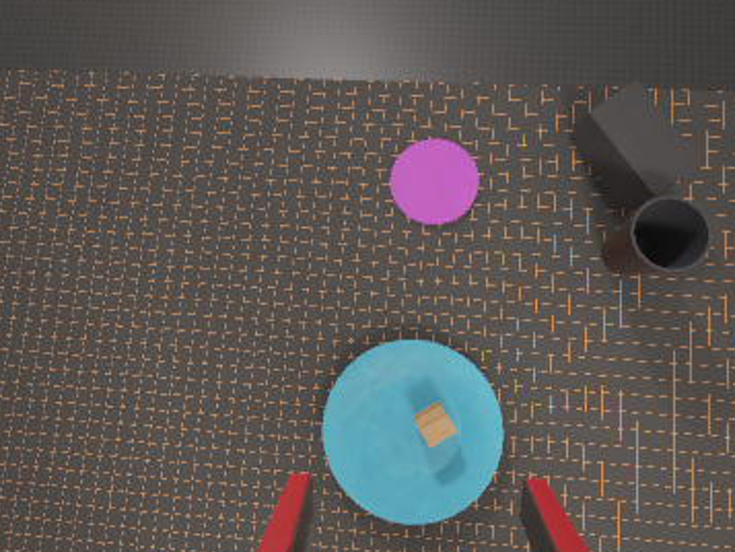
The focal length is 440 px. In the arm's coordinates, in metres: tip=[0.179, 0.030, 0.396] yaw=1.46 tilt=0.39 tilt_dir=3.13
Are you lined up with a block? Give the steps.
Block: pixel (435, 425)
Spot straight below the gripper: (407, 391)
Offset right in the image ≈ 0.027 m
Offset up in the image ≈ -0.028 m
Image right, in the arm's axes = (cos(yaw), sin(yaw)) = (cos(1.46), sin(1.46)) = (0.111, 0.994)
Image up, in the arm's axes = (-sin(yaw), cos(yaw)) = (-0.994, 0.111)
Move = offset right × image right + offset up × image up = 0.027 × (0.111, 0.994) + (-0.028) × (-0.994, 0.111) = (0.031, 0.024) m
Target = tip + move = (0.179, 0.030) + (0.031, 0.024) = (0.210, 0.054) m
Distance to move = √(0.031² + 0.024²) = 0.039 m
Lined up (within 0.02 m)? 0.039 ≥ 0.02, so no
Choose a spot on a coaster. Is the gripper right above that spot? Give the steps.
Coaster: pixel (433, 182)
Spot straight below the gripper: (407, 391)
Offset right in the image ≈ 0.025 m
Offset up in the image ≈ 0.223 m
Image right, in the arm's axes = (cos(yaw), sin(yaw)) = (cos(1.46), sin(1.46)) = (0.111, 0.994)
Image up, in the arm's axes = (-sin(yaw), cos(yaw)) = (-0.994, 0.111)
Move = offset right × image right + offset up × image up = 0.025 × (0.111, 0.994) + 0.223 × (-0.994, 0.111) = (-0.219, 0.050) m
Target = tip + move = (0.179, 0.030) + (-0.219, 0.050) = (-0.040, 0.080) m
Distance to move = √((-0.219)² + 0.050²) = 0.225 m
Lined up (within 0.02 m)? 0.225 ≥ 0.02, so no
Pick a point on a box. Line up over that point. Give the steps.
Box: pixel (635, 147)
Spot straight below the gripper: (407, 391)
Offset right in the image ≈ 0.212 m
Offset up in the image ≈ 0.238 m
Image right, in the arm's axes = (cos(yaw), sin(yaw)) = (cos(1.46), sin(1.46)) = (0.111, 0.994)
Image up, in the arm's axes = (-sin(yaw), cos(yaw)) = (-0.994, 0.111)
Move = offset right × image right + offset up × image up = 0.212 × (0.111, 0.994) + 0.238 × (-0.994, 0.111) = (-0.213, 0.237) m
Target = tip + move = (0.179, 0.030) + (-0.213, 0.237) = (-0.034, 0.267) m
Distance to move = √((-0.213)² + 0.237²) = 0.319 m
Lined up before the move (within 0.02 m)? 0.319 ≥ 0.02, so no
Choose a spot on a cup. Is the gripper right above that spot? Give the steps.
Cup: pixel (659, 237)
Spot straight below the gripper: (407, 391)
Offset right in the image ≈ 0.246 m
Offset up in the image ≈ 0.157 m
Image right, in the arm's axes = (cos(yaw), sin(yaw)) = (cos(1.46), sin(1.46)) = (0.111, 0.994)
Image up, in the arm's axes = (-sin(yaw), cos(yaw)) = (-0.994, 0.111)
Move = offset right × image right + offset up × image up = 0.246 × (0.111, 0.994) + 0.157 × (-0.994, 0.111) = (-0.129, 0.262) m
Target = tip + move = (0.179, 0.030) + (-0.129, 0.262) = (0.050, 0.292) m
Distance to move = √((-0.129)² + 0.262²) = 0.292 m
Lined up (within 0.02 m)? 0.292 ≥ 0.02, so no
